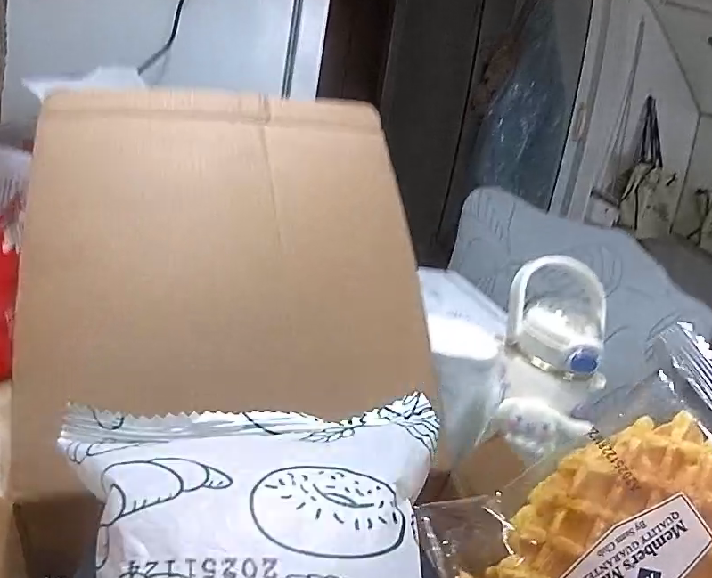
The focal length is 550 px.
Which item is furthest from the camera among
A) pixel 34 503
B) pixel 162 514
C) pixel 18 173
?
pixel 18 173

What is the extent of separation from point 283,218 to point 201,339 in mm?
90

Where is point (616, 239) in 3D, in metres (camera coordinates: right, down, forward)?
(0.351, -0.080, 0.679)

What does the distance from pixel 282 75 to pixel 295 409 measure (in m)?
0.692

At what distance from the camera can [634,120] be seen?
1.752 metres

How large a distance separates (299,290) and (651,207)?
1.948m

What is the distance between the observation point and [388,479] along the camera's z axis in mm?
98

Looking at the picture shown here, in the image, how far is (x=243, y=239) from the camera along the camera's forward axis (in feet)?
0.966

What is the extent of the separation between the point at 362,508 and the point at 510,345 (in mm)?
370

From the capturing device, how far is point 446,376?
1.232 ft

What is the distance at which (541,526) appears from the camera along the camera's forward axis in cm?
13.8

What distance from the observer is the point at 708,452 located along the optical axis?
0.397ft

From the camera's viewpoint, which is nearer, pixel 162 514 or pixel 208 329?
pixel 162 514

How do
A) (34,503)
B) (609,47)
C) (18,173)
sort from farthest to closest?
1. (609,47)
2. (18,173)
3. (34,503)

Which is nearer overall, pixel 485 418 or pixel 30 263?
pixel 30 263

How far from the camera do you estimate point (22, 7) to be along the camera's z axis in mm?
647

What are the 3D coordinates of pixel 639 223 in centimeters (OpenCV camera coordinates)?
(103.8, -28.2, 180.9)

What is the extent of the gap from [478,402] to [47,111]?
1.149 feet

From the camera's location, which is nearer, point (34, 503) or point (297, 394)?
point (34, 503)

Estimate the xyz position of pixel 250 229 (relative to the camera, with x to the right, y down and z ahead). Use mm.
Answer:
(-57, -34, 299)

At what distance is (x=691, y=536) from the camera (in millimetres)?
107

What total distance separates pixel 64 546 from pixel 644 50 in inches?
84.95

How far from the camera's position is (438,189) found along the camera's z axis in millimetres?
3043
